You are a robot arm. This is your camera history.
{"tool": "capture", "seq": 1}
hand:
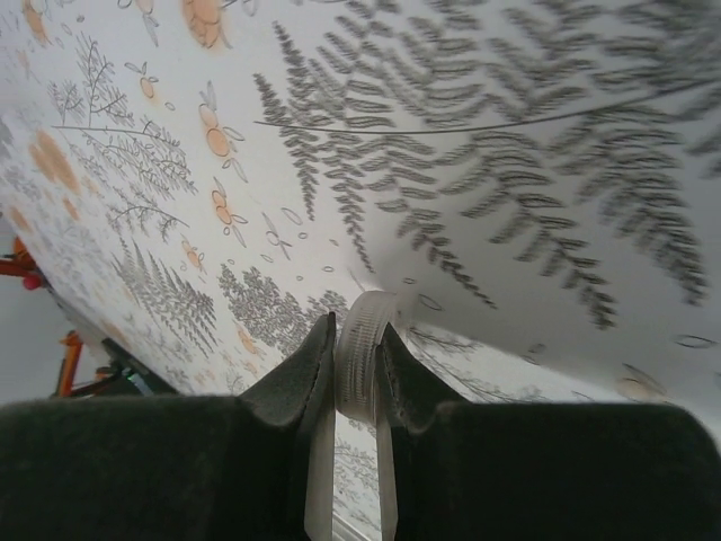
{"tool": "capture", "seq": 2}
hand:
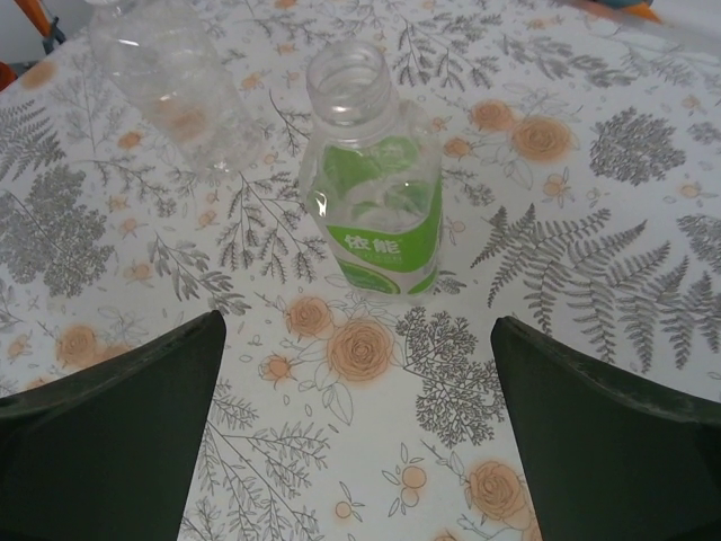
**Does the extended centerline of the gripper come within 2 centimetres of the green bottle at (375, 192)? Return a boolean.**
true

